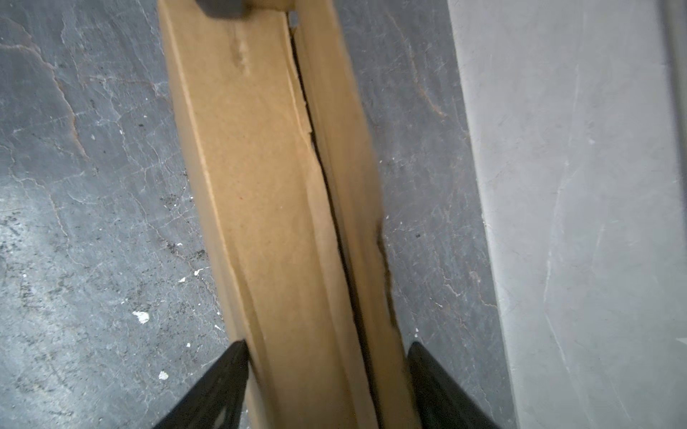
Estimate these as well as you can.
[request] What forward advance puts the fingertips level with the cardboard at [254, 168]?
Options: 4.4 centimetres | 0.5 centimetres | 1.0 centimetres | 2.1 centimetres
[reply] 2.1 centimetres
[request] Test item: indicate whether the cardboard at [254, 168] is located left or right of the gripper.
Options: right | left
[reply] left
